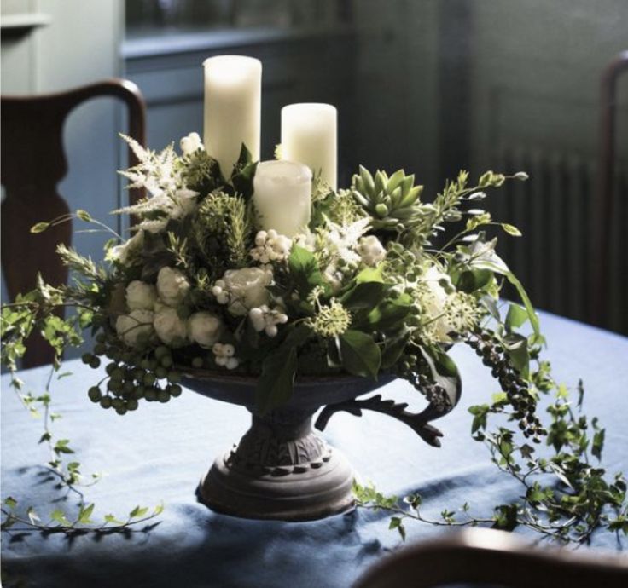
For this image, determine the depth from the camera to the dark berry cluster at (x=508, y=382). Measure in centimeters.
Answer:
260.1 centimeters
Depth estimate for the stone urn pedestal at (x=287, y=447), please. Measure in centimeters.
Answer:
268.2 centimeters
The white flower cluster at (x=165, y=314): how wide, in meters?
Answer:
0.124 meters
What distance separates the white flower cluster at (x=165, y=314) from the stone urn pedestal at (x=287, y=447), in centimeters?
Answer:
28.0 centimeters
